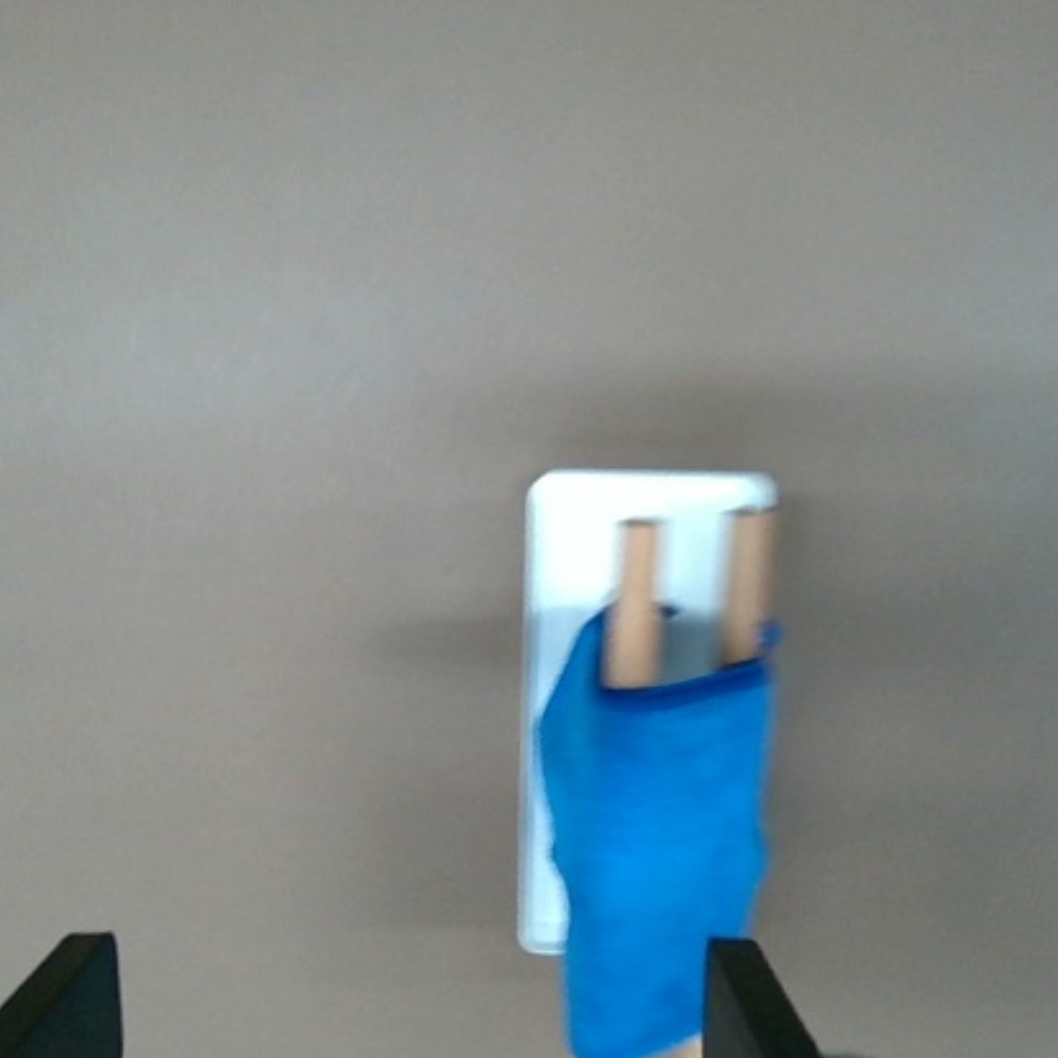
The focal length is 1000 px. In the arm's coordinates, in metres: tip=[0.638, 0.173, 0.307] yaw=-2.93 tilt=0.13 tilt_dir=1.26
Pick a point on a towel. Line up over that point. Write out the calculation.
Towel: pixel (659, 856)
Going straight down, the gripper lands at: (494, 623)
Error right in the picture ≈ 0.065 m
Error up in the picture ≈ -0.061 m
Picture right, in the arm's axes = (cos(yaw), sin(yaw)) = (cos(-2.93), sin(-2.93)) = (-0.978, -0.210)
Picture up, in the arm's axes = (-sin(yaw), cos(yaw)) = (0.210, -0.978)
Move = error right × picture right + error up × picture up = 0.065 × (-0.978, -0.210) + (-0.061) × (0.210, -0.978) = (-0.076, 0.046) m
New position = tip + move = (0.638, 0.173) + (-0.076, 0.046) = (0.562, 0.219) m
Length of the move = √((-0.076)² + 0.046²) = 0.089 m
Lined up already (within 0.02 m)? 0.089 ≥ 0.02, so no
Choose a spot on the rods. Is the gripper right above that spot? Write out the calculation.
Rods: pixel (636, 569)
Going straight down, the gripper lands at: (494, 623)
Error right in the picture ≈ 0.054 m
Error up in the picture ≈ 0.045 m
Picture right, in the arm's axes = (cos(yaw), sin(yaw)) = (cos(-2.93), sin(-2.93)) = (-0.978, -0.210)
Picture up, in the arm's axes = (-sin(yaw), cos(yaw)) = (0.210, -0.978)
Move = error right × picture right + error up × picture up = 0.054 × (-0.978, -0.210) + 0.045 × (0.210, -0.978) = (-0.043, -0.055) m
New position = tip + move = (0.638, 0.173) + (-0.043, -0.055) = (0.595, 0.118) m
Length of the move = √((-0.043)² + (-0.055)²) = 0.070 m
Lined up (within 0.02 m)? 0.070 ≥ 0.02, so no
